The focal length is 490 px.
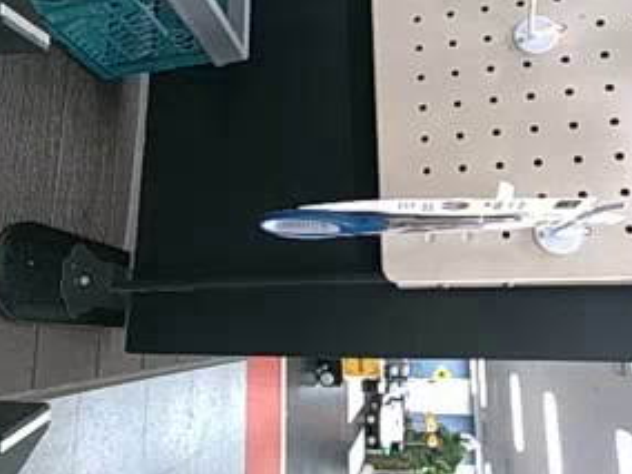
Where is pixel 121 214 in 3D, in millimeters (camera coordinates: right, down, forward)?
(-208, -24, 501)

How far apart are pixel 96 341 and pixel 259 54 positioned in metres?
0.339

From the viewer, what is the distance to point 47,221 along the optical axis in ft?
1.337

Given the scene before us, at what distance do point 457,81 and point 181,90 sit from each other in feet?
0.956

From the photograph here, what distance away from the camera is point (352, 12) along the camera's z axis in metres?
0.490

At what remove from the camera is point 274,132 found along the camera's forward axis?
0.488 metres

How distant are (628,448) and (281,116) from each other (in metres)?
1.610

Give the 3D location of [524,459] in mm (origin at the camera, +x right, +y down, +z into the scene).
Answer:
(659, 711, 1604)

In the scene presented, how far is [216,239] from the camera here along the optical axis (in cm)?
48.3

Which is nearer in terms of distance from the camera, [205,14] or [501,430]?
[205,14]

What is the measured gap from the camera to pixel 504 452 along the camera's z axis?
5.349 feet

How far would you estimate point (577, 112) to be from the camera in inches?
15.80

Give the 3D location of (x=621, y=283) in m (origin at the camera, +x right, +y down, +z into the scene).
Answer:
(0.237, 0.036, 0.394)

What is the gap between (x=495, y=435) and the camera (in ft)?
5.409

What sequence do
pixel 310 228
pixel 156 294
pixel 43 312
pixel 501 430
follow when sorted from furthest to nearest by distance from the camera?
1. pixel 501 430
2. pixel 156 294
3. pixel 43 312
4. pixel 310 228

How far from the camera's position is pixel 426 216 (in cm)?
32.3

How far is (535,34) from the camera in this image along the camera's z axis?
1.357ft

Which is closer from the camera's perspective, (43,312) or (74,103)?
(43,312)

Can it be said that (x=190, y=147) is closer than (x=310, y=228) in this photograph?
No

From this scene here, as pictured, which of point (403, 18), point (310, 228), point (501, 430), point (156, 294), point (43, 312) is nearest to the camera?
point (310, 228)

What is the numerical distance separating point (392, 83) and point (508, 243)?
172 mm

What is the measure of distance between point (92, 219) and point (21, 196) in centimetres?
8.6

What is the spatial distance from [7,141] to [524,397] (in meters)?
1.678
